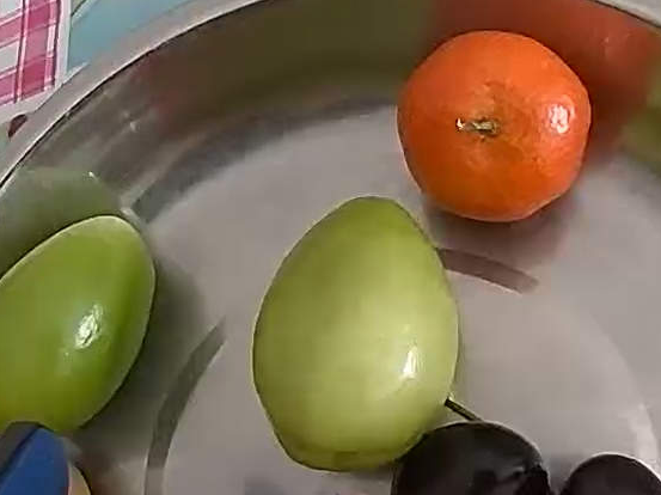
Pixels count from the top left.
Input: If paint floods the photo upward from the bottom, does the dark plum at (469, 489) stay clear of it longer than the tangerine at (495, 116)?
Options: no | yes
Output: no
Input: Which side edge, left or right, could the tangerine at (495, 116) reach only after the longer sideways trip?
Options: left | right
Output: left
